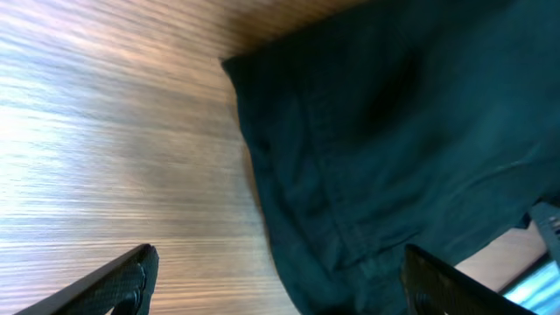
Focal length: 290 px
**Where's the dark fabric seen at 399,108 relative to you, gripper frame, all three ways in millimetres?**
67 millimeters right, 28 millimeters up and 83 millimeters forward

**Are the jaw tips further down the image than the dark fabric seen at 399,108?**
yes

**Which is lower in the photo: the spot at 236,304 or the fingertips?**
the spot at 236,304

